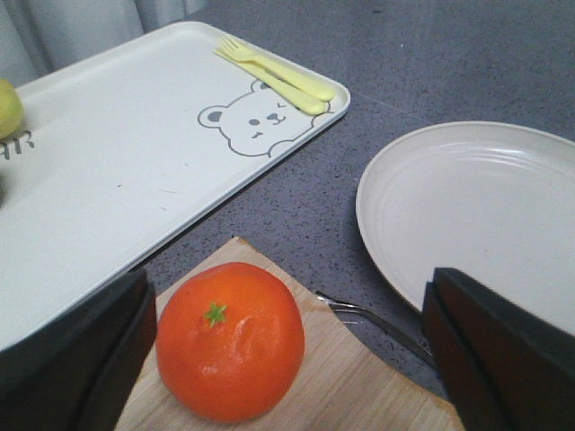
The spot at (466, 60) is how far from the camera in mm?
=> The depth is 474mm.
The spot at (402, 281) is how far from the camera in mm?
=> The depth is 264mm.
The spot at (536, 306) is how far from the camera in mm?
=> The depth is 265mm.
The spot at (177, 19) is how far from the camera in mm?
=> The depth is 568mm.
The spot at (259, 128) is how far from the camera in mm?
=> The depth is 395mm.
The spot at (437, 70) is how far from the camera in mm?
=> The depth is 462mm.
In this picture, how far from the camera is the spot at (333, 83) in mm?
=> 421mm, roughly.
